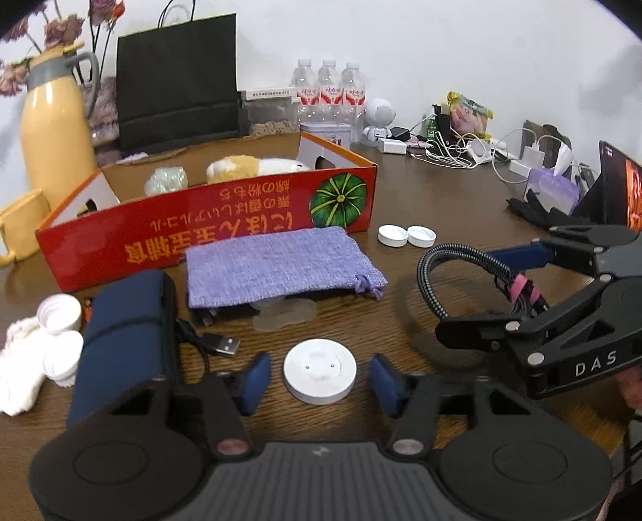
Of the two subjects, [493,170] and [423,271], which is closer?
[423,271]

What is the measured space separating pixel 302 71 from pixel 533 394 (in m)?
0.739

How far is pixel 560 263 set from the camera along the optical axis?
16.2 centimetres

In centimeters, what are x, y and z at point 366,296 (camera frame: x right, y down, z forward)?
(3.3, 0.5, 22.4)

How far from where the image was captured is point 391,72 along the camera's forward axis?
2.111 feet

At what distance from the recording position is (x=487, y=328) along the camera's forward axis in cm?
13.6

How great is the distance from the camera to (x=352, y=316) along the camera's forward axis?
0.677 ft

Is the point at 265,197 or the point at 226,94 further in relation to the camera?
the point at 226,94

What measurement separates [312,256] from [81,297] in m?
0.219

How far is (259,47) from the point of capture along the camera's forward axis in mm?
514

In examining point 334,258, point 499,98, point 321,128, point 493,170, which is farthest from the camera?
point 499,98

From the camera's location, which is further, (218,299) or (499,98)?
(499,98)

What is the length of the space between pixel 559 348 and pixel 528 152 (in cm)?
82.6

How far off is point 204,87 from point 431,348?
1.948 feet

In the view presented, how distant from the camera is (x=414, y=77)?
668 mm

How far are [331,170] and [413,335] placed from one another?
155 mm

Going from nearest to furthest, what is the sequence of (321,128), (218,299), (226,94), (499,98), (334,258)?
(218,299)
(334,258)
(226,94)
(321,128)
(499,98)

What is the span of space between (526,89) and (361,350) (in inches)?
50.45

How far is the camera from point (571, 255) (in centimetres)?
14.7

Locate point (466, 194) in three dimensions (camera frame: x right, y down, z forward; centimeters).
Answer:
(24.2, -15.8, 43.9)

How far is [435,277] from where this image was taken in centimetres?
24.9

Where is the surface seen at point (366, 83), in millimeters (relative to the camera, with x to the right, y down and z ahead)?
(118, -546, 650)

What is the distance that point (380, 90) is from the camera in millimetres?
672
